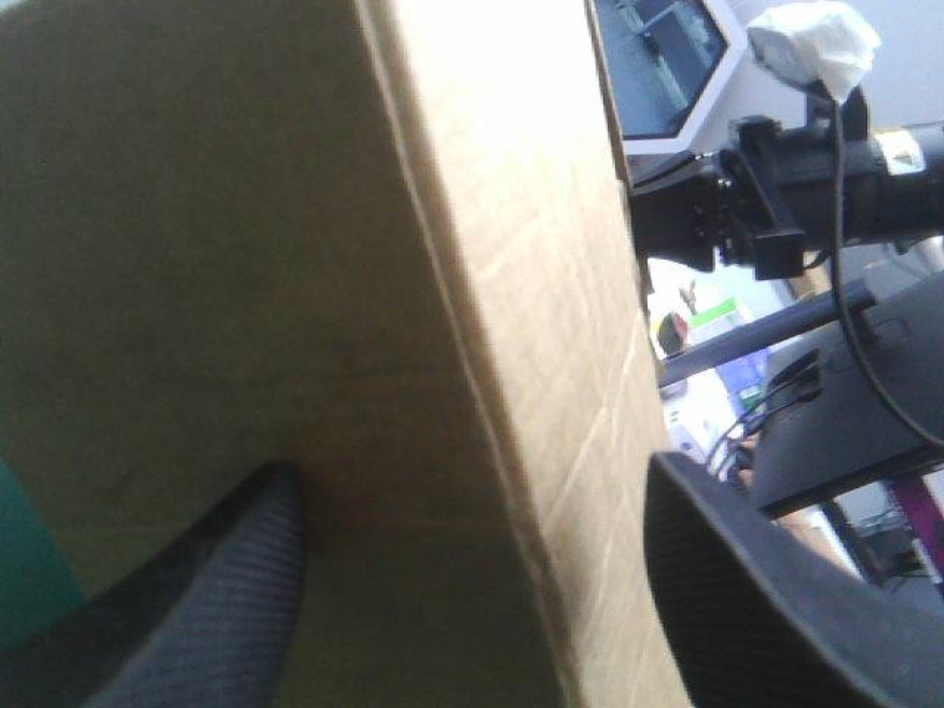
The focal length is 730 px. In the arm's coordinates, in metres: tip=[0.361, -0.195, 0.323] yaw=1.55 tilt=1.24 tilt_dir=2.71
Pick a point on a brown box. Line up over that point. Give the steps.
Brown box: at (316, 235)
Where the gripper would land: (476, 508)
Offset right in the image ≈ -0.046 m
Offset up in the image ≈ 0.022 m
Image right, in the arm's axes = (cos(yaw), sin(yaw)) = (cos(1.55), sin(1.55)) = (0.021, 1.000)
Image up, in the arm's axes = (-sin(yaw), cos(yaw)) = (-1.000, 0.021)
Move = offset right × image right + offset up × image up = -0.046 × (0.021, 1.000) + 0.022 × (-1.000, 0.021) = (-0.023, -0.046) m
Target = tip + move = (0.361, -0.195) + (-0.023, -0.046) = (0.338, -0.241) m
Length of the move = √((-0.023)² + (-0.046)²) = 0.051 m
Lined up to begin with (within 0.02 m)? 0.051 ≥ 0.02, so no
